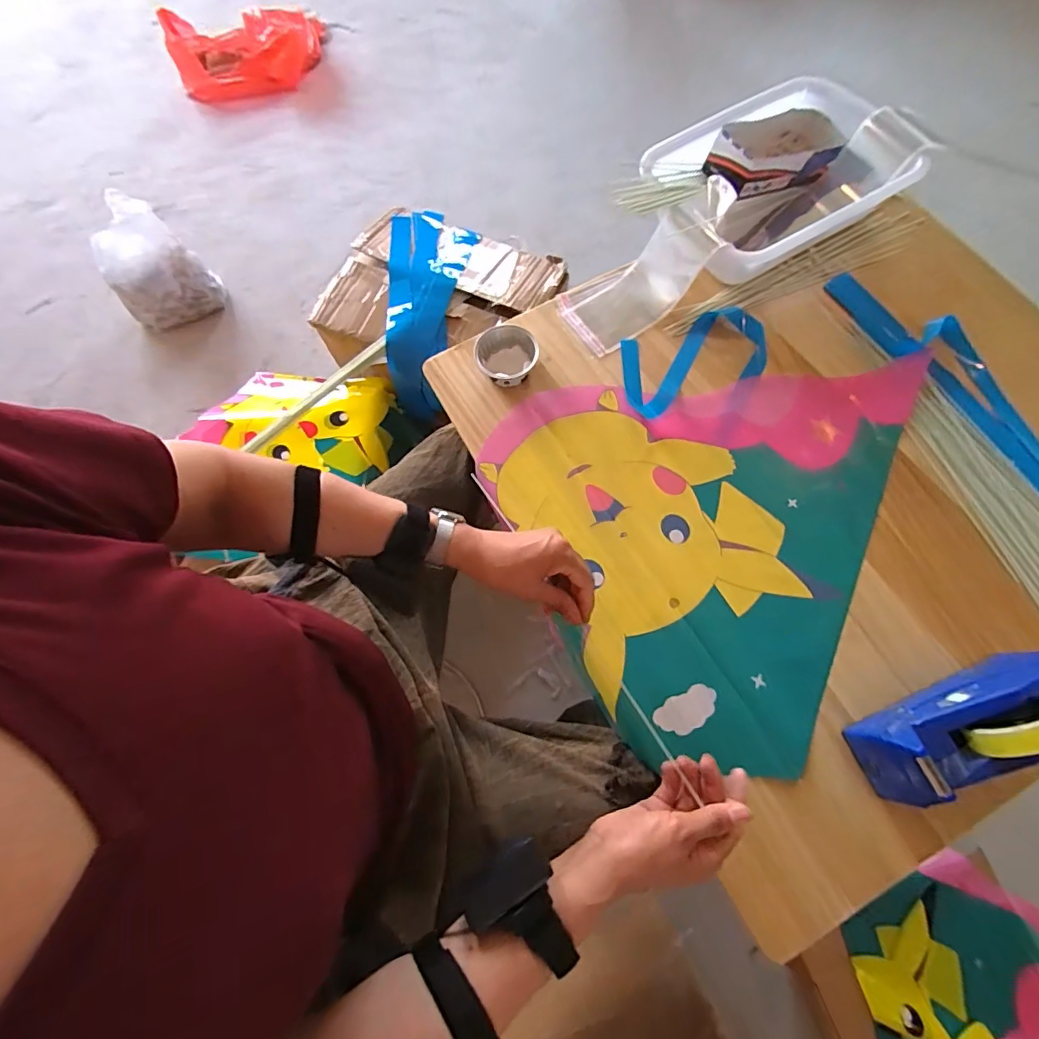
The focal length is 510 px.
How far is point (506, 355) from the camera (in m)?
0.66
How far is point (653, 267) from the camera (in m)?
0.67
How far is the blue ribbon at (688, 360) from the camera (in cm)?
67.8
